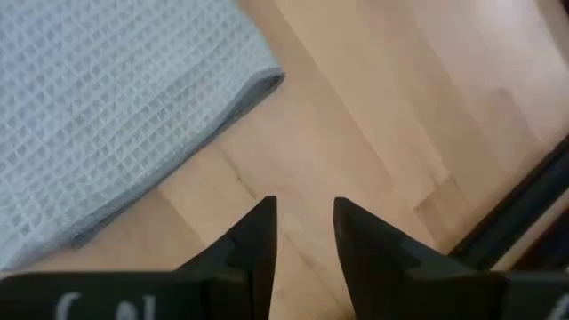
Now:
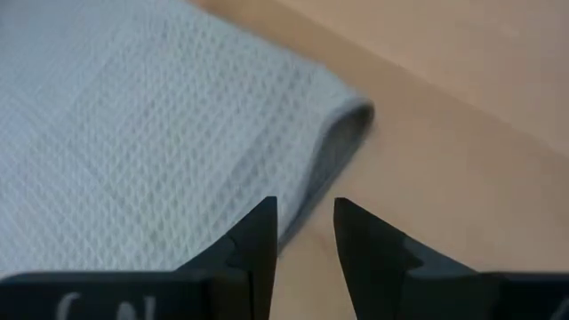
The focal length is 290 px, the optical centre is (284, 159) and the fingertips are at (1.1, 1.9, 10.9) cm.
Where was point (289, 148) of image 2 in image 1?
[218, 84]
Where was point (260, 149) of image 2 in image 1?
[195, 77]
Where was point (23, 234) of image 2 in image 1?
out of view
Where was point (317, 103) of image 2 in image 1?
[249, 58]
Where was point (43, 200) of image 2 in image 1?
out of view
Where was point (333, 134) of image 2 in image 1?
[255, 86]
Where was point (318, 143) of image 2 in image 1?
[244, 90]
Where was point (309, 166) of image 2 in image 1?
[233, 103]
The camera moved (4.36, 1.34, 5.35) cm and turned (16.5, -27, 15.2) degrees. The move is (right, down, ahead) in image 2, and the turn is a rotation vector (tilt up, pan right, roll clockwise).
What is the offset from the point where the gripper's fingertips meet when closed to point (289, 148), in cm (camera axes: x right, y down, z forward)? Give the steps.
In image 1: (218, 84)
Lens distortion: small
Without the rotation = (218, 84) rotated by (-16.5, 27, -15.2) degrees = (351, 171)
Shift in x = 351 - 289 = 62 px
Pixels from centre = 351 - 284 = 67 px
Depth = (focal length · move right - pixels from centre · move ahead) / shift = (290 · 4.36 - 67 · 5.35) / 62 = (1264.4 - 358.45) / 62 = 905.95 / 62 = 14.6 cm
Right of the camera = (x - centre x) · depth / focal length = (289 - 284) · 14.6 / 290 = 0.3 cm
Down from the camera = (y - centre y) · depth / focal length = (148 - 159) · 14.6 / 290 = -0.6 cm
From the fingertips = (right, down, depth) - fingertips = (0.3, -0.6, 14.6) - (1.1, 1.9, 10.9) = (-0.8, -2.5, 3.7) cm
If I closed now, would that point be between the fingertips? no
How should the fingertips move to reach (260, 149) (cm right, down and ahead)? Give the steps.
In image 1: (195, 77)
Lens distortion: small
Without the rotation = (195, 77) rotated by (-16.5, 27, -15.2) degrees = (328, 171)
Shift in x = 328 - 260 = 68 px
Pixels from centre = 328 - 284 = 44 px
Depth = (focal length · move right - pixels from centre · move ahead) / shift = (290 · 4.36 - 44 · 5.35) / 68 = (1264.4 - 235.4) / 68 = 1029 / 68 = 15.1 cm
Right of the camera = (x - centre x) · depth / focal length = (260 - 284) · 15.1 / 290 = -1.2 cm
Down from the camera = (y - centre y) · depth / focal length = (149 - 159) · 15.1 / 290 = -0.5 cm
From the fingertips = (right, down, depth) - fingertips = (-1.2, -0.5, 15.1) - (1.1, 1.9, 10.9) = (-2.3, -2.4, 4.2) cm
If I closed now, would that point be between the fingertips? no
